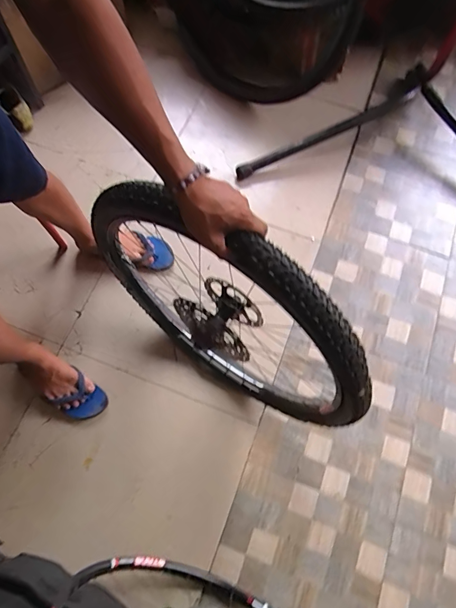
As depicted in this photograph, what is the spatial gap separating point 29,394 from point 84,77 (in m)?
0.911

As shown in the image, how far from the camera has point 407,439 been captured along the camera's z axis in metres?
1.092

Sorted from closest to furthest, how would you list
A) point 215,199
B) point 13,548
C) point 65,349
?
1. point 215,199
2. point 13,548
3. point 65,349

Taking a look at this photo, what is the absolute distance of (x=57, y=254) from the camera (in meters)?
1.235

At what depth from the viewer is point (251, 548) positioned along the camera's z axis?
99.6 centimetres

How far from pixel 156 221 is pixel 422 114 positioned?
4.173ft

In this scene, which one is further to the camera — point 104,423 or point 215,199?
point 104,423

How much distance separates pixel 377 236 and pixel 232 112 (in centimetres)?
70.8

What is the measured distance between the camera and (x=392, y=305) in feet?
3.987

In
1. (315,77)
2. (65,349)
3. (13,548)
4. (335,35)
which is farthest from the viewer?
(315,77)

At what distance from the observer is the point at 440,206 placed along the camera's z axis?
1.324 meters

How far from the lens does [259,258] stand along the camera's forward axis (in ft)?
1.786

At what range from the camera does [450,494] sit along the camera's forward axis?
1039 mm

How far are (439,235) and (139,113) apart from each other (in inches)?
45.57

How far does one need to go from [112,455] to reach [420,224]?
1162mm

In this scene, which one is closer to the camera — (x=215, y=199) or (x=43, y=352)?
(x=215, y=199)

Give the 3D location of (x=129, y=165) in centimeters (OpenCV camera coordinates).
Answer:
(-32.9, -46.4, 134.1)

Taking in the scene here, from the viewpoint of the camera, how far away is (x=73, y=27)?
1.263ft

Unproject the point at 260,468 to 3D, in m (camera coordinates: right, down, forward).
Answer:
(0.084, 0.430, 1.060)

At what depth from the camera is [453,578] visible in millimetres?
982

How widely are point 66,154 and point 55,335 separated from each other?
0.625 meters

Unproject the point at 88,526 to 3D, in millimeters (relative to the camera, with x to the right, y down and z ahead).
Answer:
(-342, 544, 992)

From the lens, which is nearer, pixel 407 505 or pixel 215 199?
pixel 215 199
